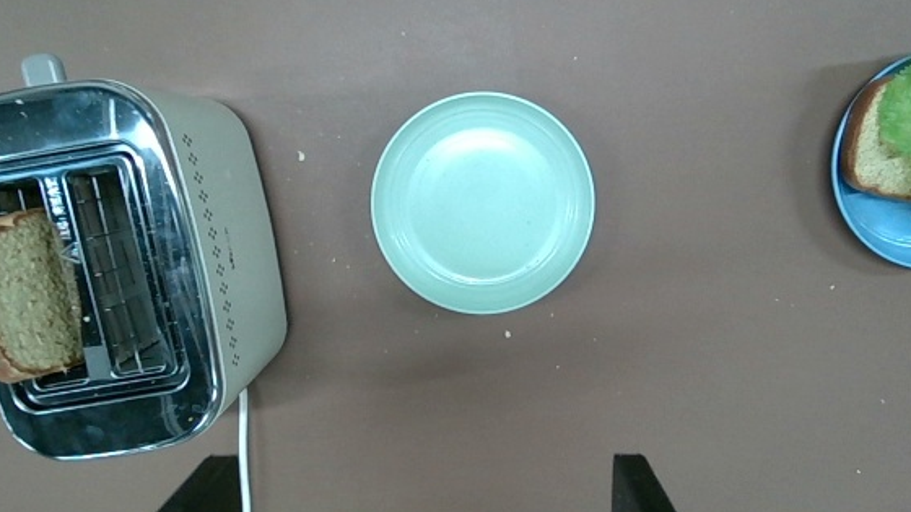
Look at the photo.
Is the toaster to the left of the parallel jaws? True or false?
true

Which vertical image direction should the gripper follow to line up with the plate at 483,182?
up

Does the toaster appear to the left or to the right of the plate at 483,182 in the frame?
left

